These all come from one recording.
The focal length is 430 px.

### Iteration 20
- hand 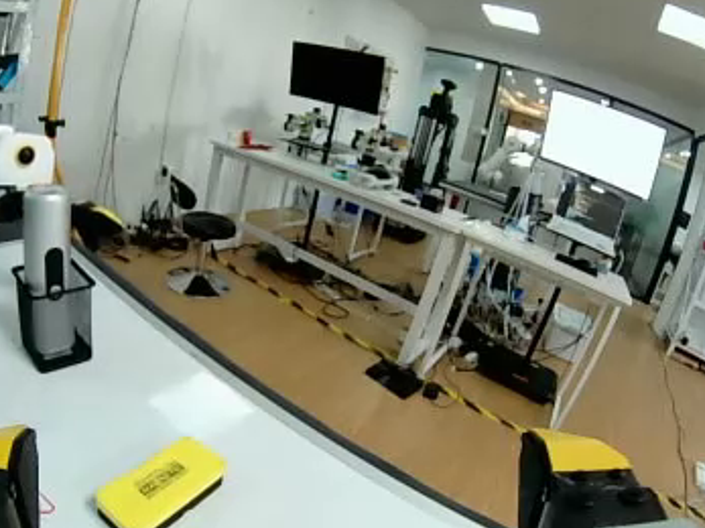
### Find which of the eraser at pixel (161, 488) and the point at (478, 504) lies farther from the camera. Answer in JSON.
{"value": "point at (478, 504)"}

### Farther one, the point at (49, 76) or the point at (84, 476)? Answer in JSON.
{"value": "point at (49, 76)"}

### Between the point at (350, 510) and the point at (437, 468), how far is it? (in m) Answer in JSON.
{"value_m": 1.3}


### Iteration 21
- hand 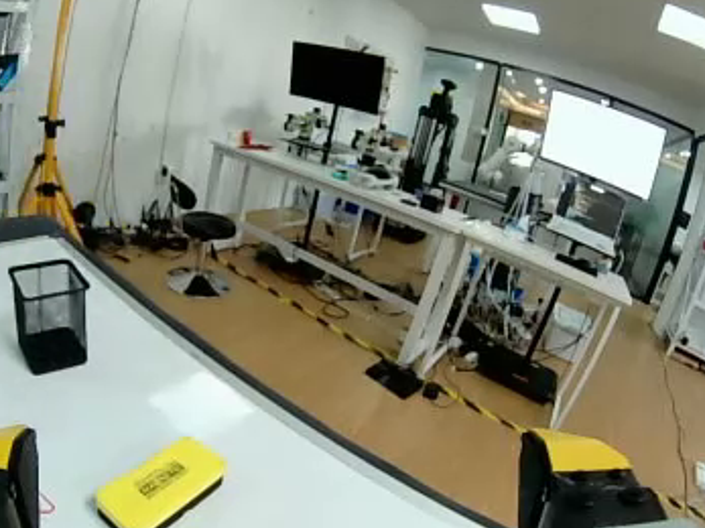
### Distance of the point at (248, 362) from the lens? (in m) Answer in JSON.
{"value_m": 1.8}


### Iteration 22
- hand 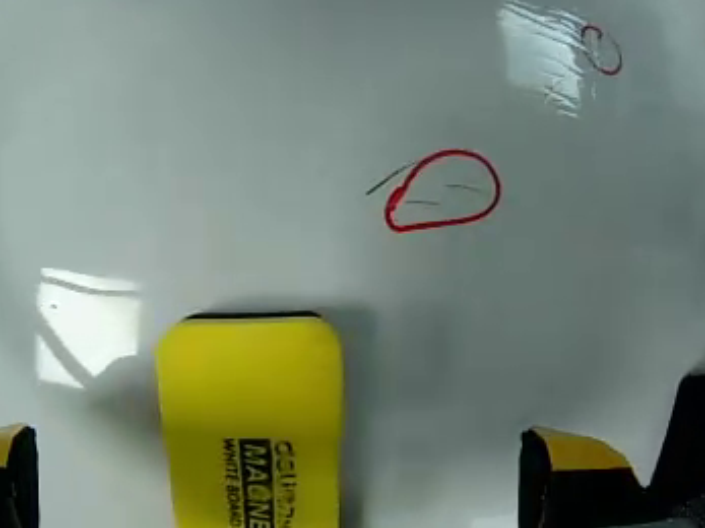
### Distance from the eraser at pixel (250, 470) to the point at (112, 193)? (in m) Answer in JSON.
{"value_m": 0.1}

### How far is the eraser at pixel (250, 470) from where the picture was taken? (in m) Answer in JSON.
{"value_m": 0.1}


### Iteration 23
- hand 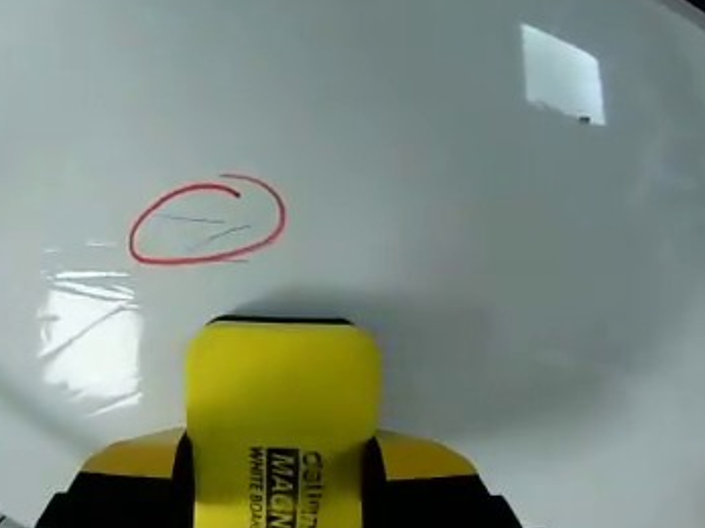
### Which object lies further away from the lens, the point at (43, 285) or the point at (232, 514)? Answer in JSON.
{"value": "point at (43, 285)"}


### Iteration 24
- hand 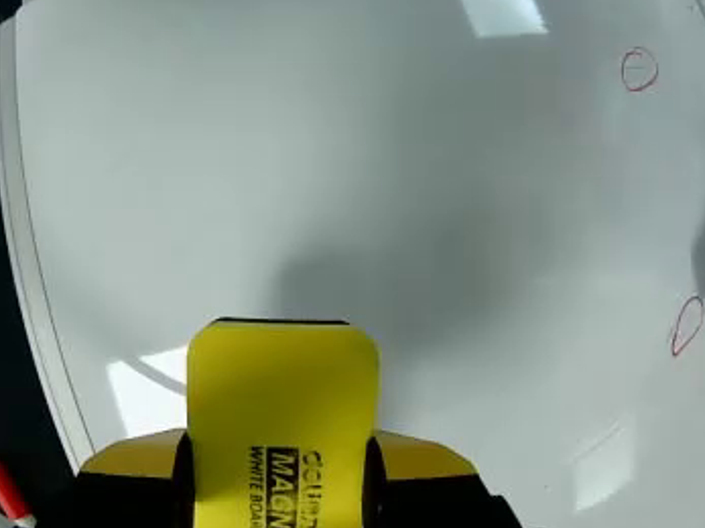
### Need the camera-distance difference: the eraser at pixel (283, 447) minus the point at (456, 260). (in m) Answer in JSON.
{"value_m": -0.1}

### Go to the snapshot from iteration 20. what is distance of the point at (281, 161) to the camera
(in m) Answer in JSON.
{"value_m": 2.3}

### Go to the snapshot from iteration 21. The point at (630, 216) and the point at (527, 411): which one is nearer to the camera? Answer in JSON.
{"value": "point at (527, 411)"}

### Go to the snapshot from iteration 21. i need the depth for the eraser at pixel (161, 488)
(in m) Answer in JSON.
{"value_m": 0.3}

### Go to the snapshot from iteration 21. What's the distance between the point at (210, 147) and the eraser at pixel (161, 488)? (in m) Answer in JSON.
{"value_m": 3.2}

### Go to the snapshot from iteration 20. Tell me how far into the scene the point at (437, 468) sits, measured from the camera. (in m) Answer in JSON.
{"value_m": 1.5}

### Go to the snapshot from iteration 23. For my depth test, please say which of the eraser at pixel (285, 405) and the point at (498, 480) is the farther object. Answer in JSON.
{"value": "point at (498, 480)"}

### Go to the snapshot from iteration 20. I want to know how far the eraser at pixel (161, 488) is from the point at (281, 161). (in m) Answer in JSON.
{"value_m": 2.1}

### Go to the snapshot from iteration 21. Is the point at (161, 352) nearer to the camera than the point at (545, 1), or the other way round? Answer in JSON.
{"value": "point at (161, 352)"}

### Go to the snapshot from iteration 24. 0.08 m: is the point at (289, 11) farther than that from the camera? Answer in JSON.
{"value": true}

